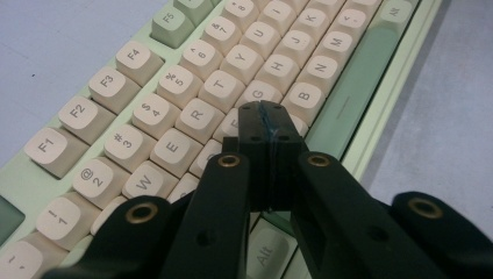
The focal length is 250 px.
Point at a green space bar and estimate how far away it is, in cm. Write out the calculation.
Position in the image: (349, 87)
Opposite edges: (338, 82), (369, 98)
Apparent size = √((369 − 338)² + (98 − 82)²) = 35 px
Real size ≈ 1.6 cm
Distance from the camera = focal length × real size / apparent size = 250 × 1.6 / 35 = 11.4 cm
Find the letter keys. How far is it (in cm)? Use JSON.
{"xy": [218, 86], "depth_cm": 12.2}
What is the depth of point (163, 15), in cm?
13.5
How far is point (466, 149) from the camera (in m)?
0.131
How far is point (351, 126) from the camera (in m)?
0.111
